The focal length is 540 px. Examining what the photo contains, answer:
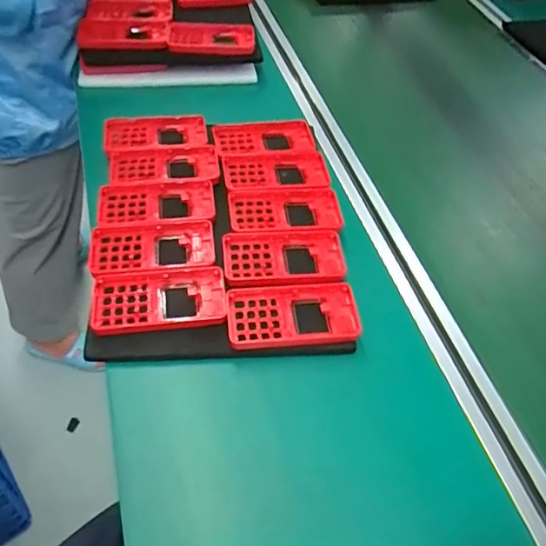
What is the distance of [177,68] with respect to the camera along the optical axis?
806mm

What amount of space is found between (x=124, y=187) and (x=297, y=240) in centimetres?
20.6

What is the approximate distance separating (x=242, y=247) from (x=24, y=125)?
451 millimetres

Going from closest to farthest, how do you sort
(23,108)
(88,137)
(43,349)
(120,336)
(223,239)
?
(120,336), (223,239), (23,108), (88,137), (43,349)

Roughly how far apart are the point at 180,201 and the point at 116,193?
0.073 meters

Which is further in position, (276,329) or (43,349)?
(43,349)

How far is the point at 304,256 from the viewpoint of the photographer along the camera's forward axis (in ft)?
1.885

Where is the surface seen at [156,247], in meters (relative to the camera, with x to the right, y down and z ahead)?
(-0.124, -0.027, 0.569)

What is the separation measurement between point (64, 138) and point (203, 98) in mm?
247

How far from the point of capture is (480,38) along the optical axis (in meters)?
1.090

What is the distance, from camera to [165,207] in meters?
0.601

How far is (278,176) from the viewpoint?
66.3 cm

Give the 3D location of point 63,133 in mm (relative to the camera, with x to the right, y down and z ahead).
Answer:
(-339, -226, 872)

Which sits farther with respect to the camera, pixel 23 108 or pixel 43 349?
pixel 43 349

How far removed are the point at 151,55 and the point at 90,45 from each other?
0.346ft

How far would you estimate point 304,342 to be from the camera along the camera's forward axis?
1.631 feet

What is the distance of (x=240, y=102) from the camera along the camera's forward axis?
84.2 centimetres

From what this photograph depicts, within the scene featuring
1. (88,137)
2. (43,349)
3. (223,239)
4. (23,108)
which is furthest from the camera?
(43,349)

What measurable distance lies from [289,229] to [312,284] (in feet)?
0.261

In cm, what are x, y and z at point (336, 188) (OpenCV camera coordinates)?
(7.6, -10.0, 63.6)

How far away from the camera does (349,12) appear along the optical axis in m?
1.124

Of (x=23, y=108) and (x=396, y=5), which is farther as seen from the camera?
(x=396, y=5)

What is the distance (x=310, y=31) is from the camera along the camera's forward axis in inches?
42.38
